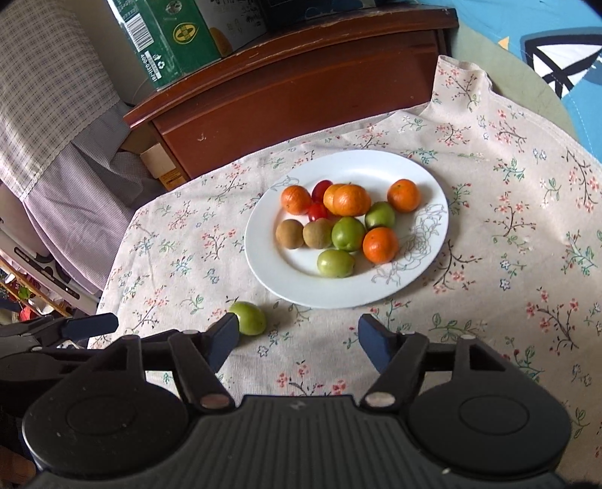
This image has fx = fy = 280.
[request] At the same range, which of the brown kiwi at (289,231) or the white plate at (289,274) would return more points to a depth camera?
[reply] The white plate
[request] With a single light equally far from each, which of the brown kiwi or the white plate at (289,274) would shade a tinier patch of the surface behind it?
[reply] The brown kiwi
[request] Which way, leftward or rightward in the camera's view, must the brown kiwi be slid to knock into the green plum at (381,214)?
[reply] Rightward
[request] To get the brown kiwi sliding away from the green plum, which side of it do I hit, right or left, camera view?
[reply] Right
